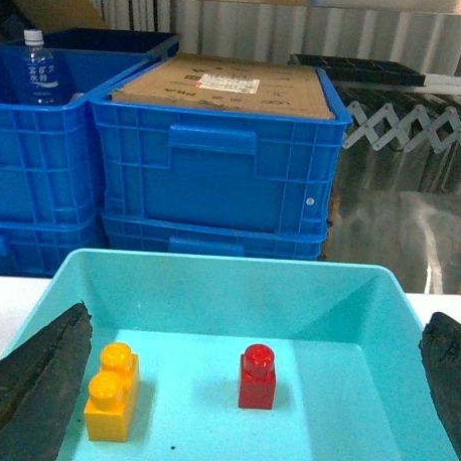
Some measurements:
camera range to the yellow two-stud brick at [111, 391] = 307 mm.
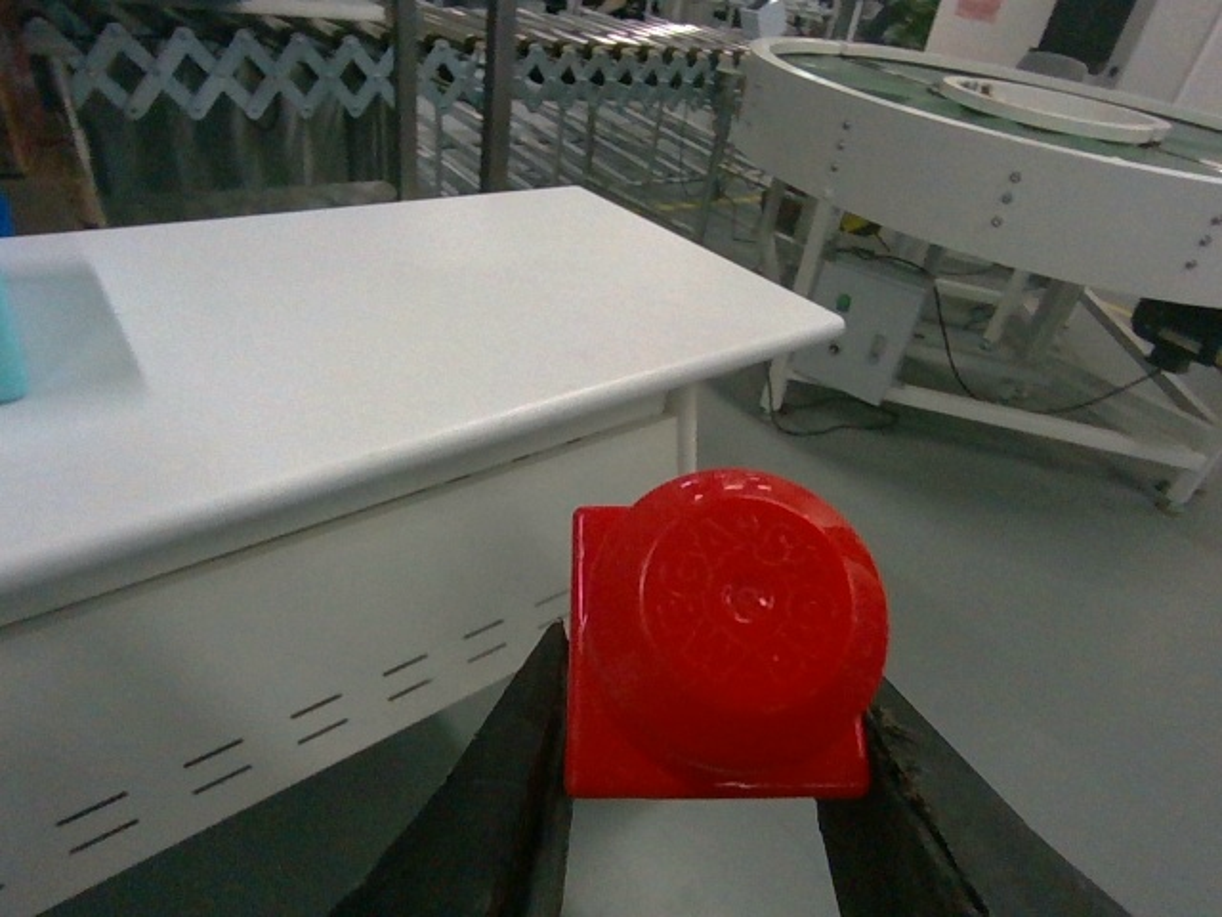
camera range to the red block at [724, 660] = 68 mm.
